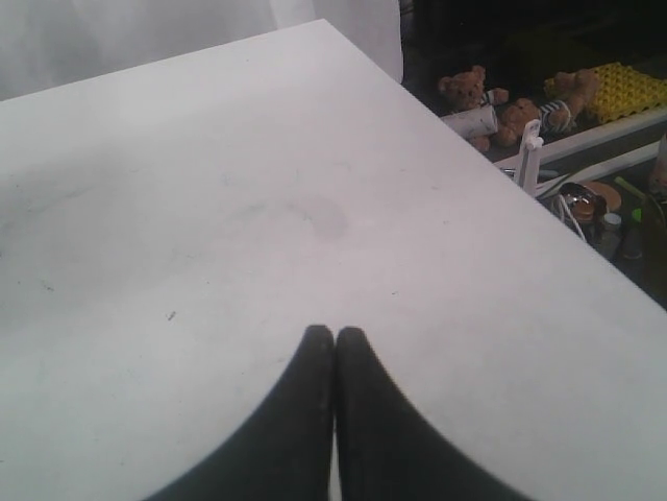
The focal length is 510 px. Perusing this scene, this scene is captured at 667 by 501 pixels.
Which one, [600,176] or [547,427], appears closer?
[547,427]

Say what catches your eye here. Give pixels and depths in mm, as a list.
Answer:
- table (210, 208): 417 mm

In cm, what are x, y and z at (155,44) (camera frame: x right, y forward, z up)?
(-24.6, 72.4, 25.7)

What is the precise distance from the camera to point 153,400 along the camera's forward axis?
287 mm

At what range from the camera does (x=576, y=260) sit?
32.6 cm

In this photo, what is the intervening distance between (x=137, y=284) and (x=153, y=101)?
29.5 centimetres

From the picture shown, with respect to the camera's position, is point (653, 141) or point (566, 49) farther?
point (566, 49)

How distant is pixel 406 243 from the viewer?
0.36 metres

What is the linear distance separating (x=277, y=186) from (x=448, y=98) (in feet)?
4.76

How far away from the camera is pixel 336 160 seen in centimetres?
44.7

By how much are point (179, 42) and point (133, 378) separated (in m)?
0.57

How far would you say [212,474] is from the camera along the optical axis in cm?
6.4

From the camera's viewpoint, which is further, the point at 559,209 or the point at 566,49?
the point at 566,49

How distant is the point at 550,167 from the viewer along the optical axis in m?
1.57

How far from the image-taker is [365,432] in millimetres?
75

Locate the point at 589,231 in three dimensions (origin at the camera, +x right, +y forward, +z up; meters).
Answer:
(0.613, 1.233, -0.006)

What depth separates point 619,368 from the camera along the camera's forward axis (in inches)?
10.48

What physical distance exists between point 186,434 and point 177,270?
0.418 ft
